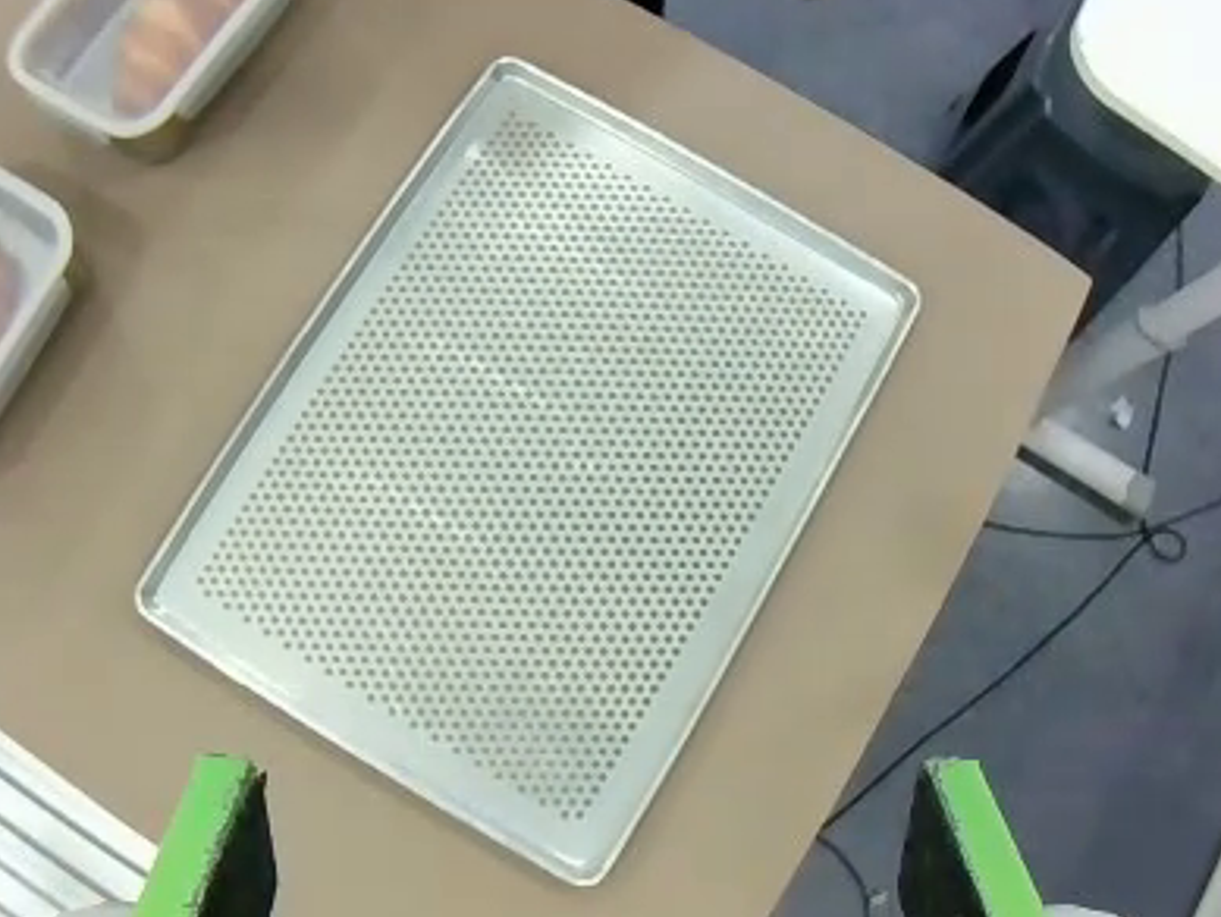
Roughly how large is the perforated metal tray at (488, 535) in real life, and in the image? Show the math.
Physical span ≈ 40.9 cm
Opposite edges: (357, 755), (706, 162)
Span in pixels = √((706 - 357)² + (755 - 162)²) = 688 px
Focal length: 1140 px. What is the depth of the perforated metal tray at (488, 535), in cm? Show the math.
Depth = focal length · physical span / span in pixels = 1140 · 40.9 / 688 = 67.8 cm
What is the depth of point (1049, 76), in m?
1.253
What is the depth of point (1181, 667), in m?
1.558
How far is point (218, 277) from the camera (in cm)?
66.2
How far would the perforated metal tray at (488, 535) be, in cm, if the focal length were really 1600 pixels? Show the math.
Depth = focal length · physical span / span in pixels = 1600 · 40.9 / 688 = 95.1 cm
